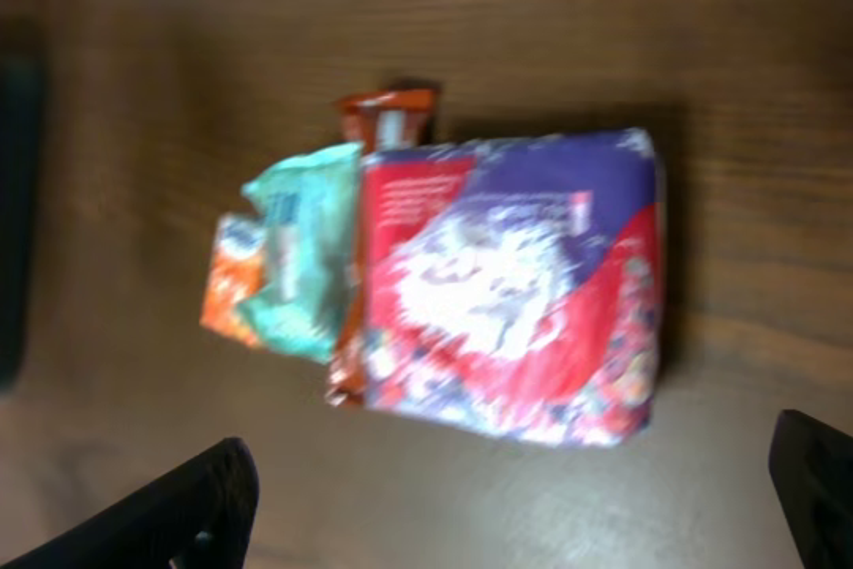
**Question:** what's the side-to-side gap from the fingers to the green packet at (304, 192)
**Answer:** 105 mm to the left

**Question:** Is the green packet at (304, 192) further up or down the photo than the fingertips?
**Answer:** up

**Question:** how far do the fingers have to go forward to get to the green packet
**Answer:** ~197 mm

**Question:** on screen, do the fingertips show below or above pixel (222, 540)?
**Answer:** above

